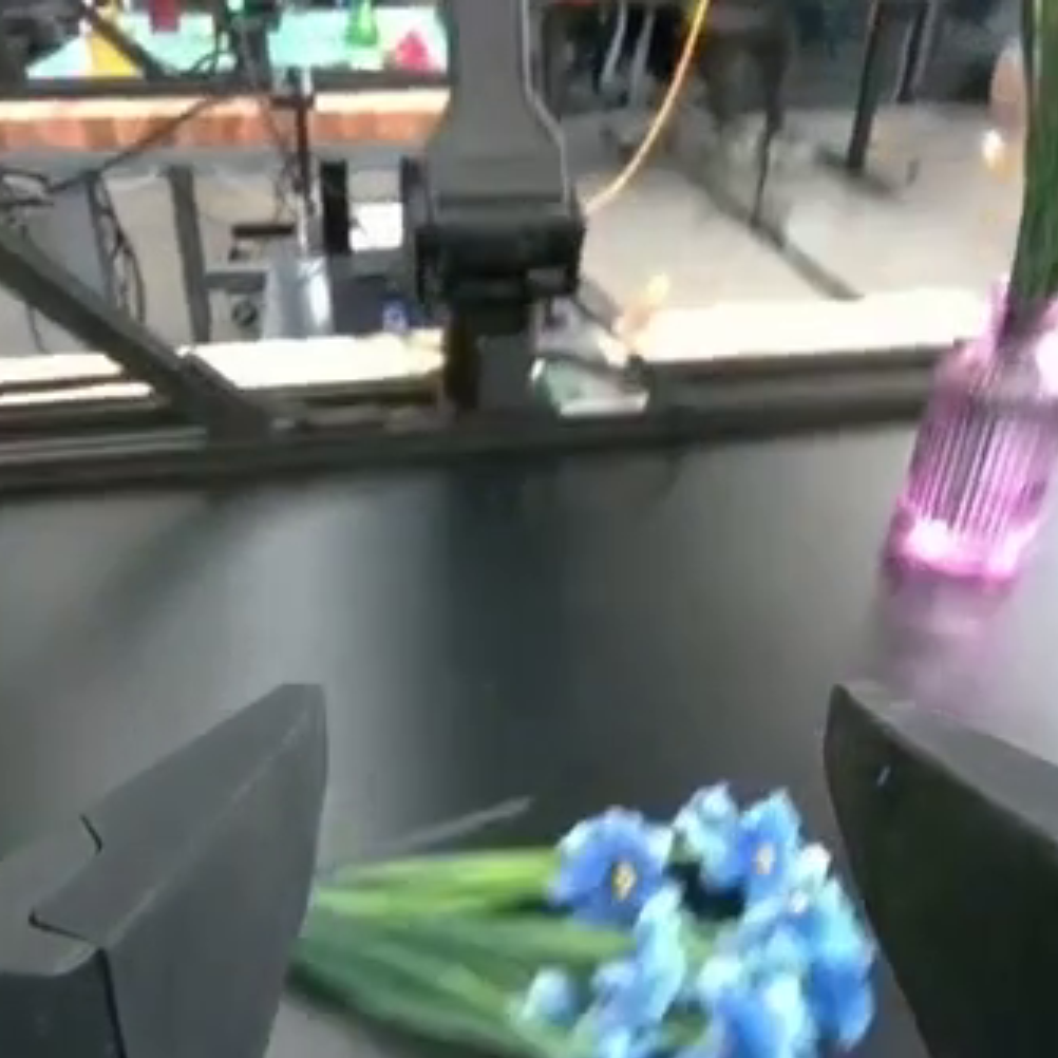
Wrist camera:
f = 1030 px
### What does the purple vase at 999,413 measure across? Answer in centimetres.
My estimate is 6.5 centimetres.

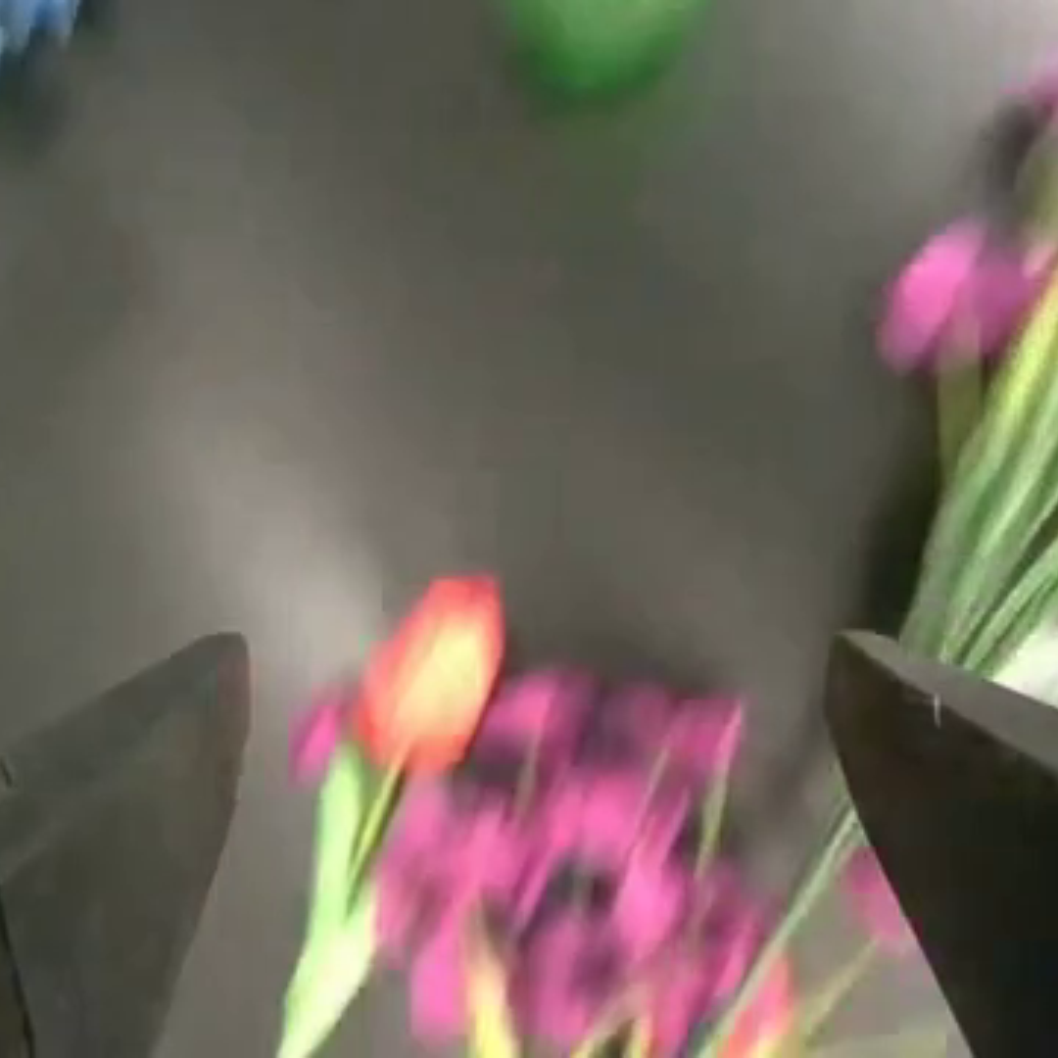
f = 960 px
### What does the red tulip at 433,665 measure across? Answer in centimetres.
My estimate is 3.7 centimetres.

